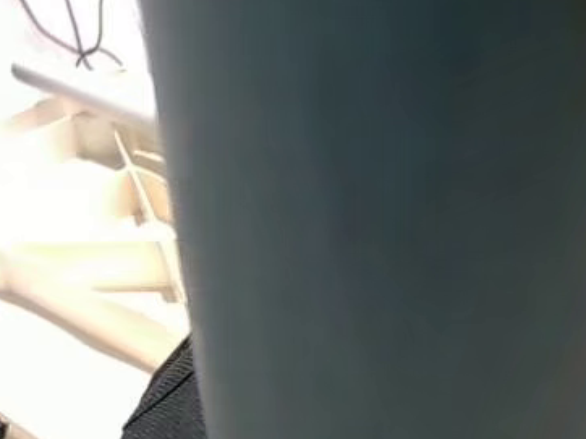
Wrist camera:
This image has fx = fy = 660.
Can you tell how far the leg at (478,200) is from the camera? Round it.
It's roughly 0.04 m from the lens.
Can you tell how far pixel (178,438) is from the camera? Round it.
It's roughly 0.07 m from the lens.
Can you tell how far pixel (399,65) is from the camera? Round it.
It's roughly 0.04 m from the lens.
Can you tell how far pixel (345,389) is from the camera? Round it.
It's roughly 0.05 m from the lens.
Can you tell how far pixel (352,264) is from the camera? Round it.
It's roughly 0.05 m from the lens.
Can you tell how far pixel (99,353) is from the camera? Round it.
It's roughly 0.30 m from the lens.
